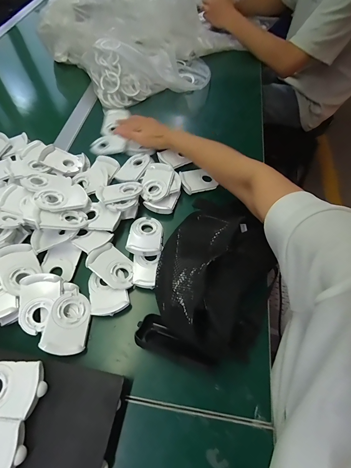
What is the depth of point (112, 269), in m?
0.40
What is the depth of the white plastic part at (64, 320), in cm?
35.8
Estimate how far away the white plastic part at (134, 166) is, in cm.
51.4
